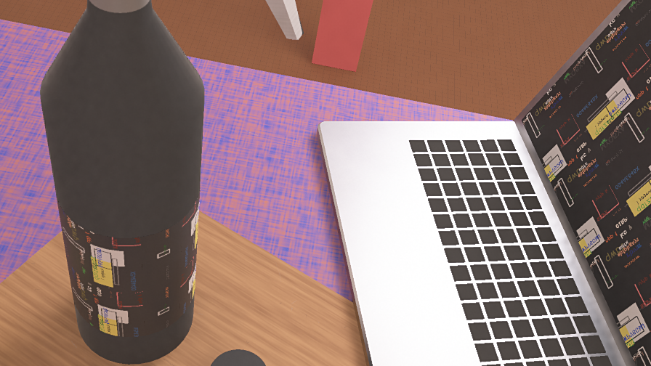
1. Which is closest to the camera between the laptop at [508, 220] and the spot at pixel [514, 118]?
The laptop at [508, 220]
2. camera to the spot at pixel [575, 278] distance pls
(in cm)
Around 66.4 cm
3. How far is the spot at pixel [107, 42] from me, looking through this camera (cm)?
Around 36.8 cm
